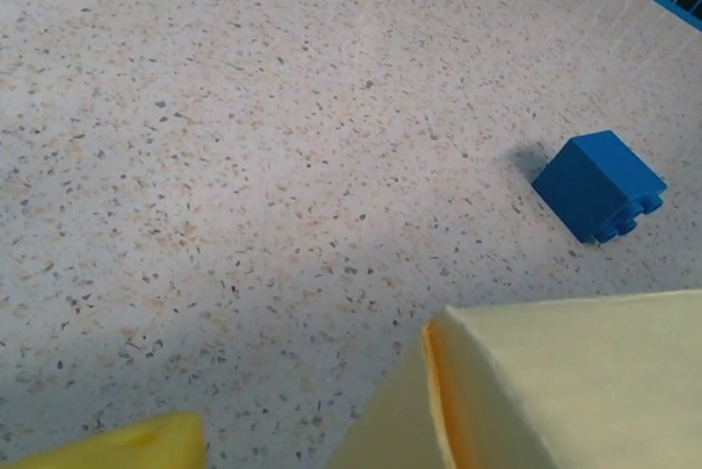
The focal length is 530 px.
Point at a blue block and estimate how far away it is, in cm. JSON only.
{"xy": [598, 186], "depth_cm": 23.2}
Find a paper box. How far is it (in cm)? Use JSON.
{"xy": [588, 438], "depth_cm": 5.3}
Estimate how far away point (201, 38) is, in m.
0.255
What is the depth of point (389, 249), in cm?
20.8
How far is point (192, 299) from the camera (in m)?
0.171
